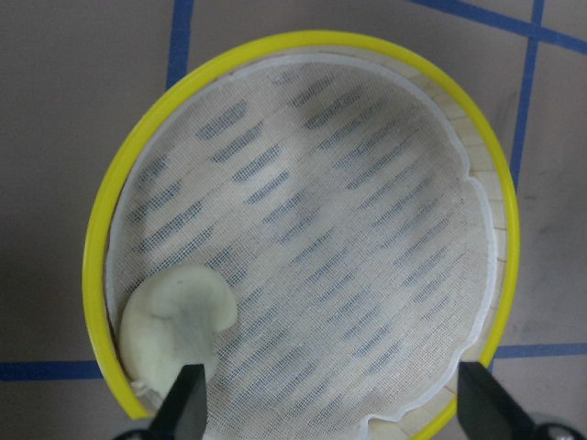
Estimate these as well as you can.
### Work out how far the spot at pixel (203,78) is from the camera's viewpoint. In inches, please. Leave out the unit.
7.2

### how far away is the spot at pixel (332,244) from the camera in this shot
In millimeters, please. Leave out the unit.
246

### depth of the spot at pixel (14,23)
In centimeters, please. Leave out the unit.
19.9

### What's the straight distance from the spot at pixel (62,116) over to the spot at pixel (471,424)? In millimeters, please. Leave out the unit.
220

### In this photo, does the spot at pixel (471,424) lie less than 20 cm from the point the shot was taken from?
Yes.

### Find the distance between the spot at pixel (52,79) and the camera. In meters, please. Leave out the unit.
0.206

